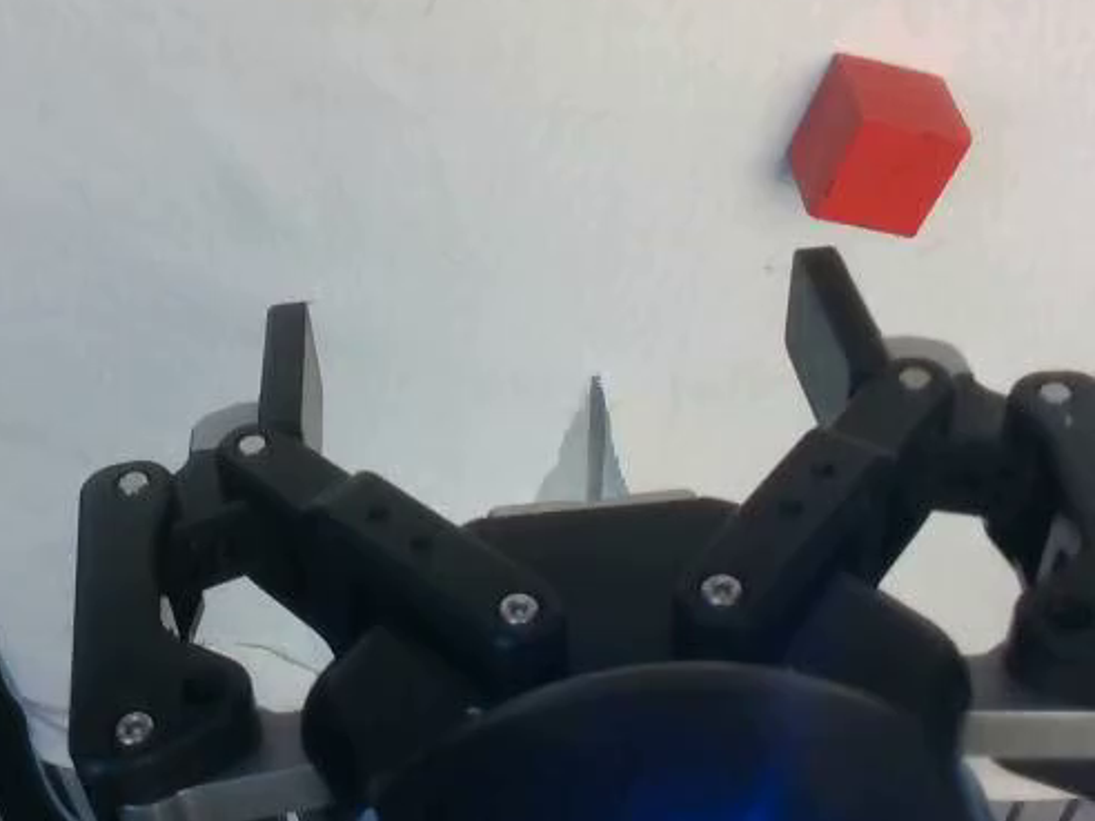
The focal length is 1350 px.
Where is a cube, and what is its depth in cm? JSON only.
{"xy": [875, 143], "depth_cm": 53.9}
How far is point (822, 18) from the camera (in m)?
0.556
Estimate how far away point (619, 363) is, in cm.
69.4
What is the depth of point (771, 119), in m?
0.590
